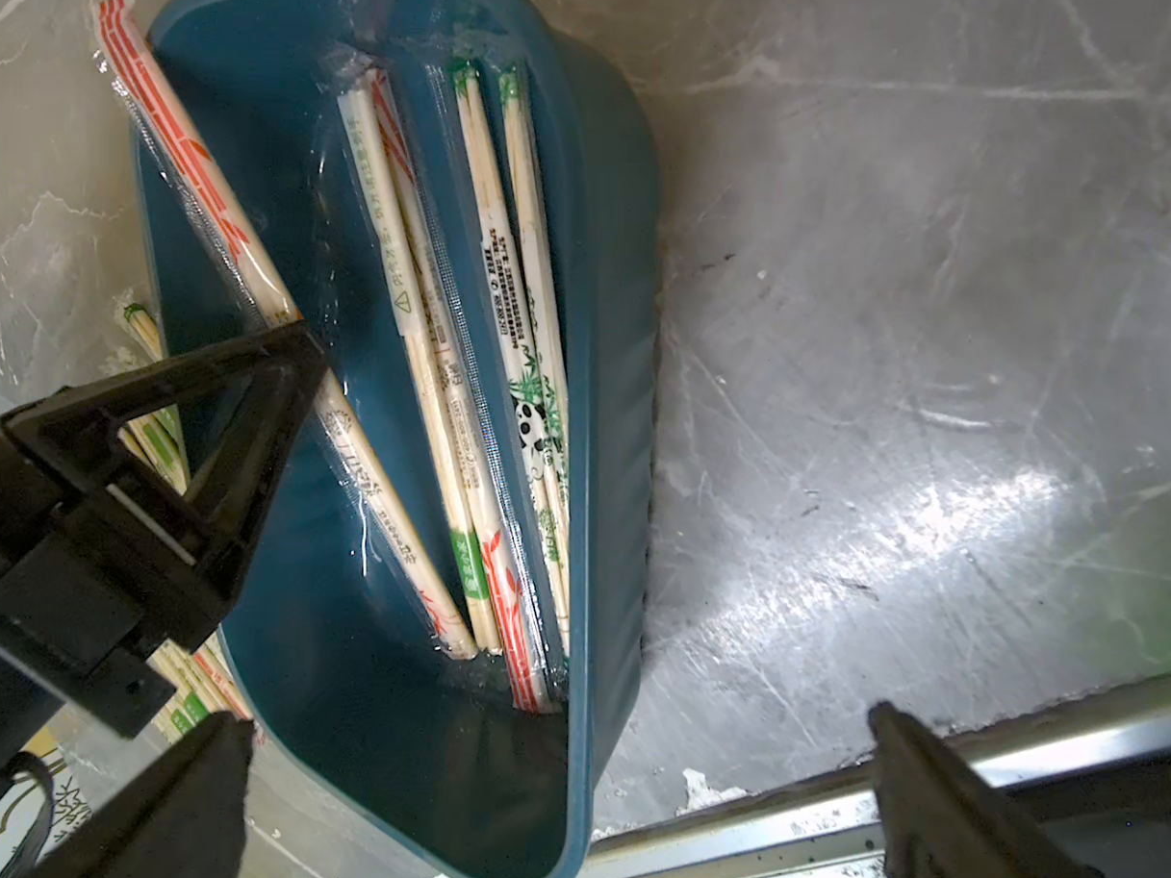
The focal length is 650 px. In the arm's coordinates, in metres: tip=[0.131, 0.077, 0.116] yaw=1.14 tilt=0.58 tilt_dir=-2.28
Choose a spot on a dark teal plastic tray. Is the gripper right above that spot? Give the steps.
Dark teal plastic tray: pixel (470, 775)
Where the gripper would land: (751, 453)
Offset right in the image ≈ -0.077 m
Offset up in the image ≈ -0.124 m
Image right, in the arm's axes = (cos(yaw), sin(yaw)) = (cos(1.14), sin(1.14)) = (0.418, 0.909)
Image up, in the arm's axes = (-sin(yaw), cos(yaw)) = (-0.909, 0.418)
Move = offset right · image right + offset up · image up = -0.077 · (0.418, 0.909) + (-0.124) · (-0.909, 0.418) = (0.081, -0.122) m
Goal = tip + move = (0.131, 0.077) + (0.081, -0.122) = (0.212, -0.045) m
Length of the move = √(0.081² + (-0.122)²) = 0.146 m
Lined up (within 0.02 m)? 0.146 ≥ 0.02, so no
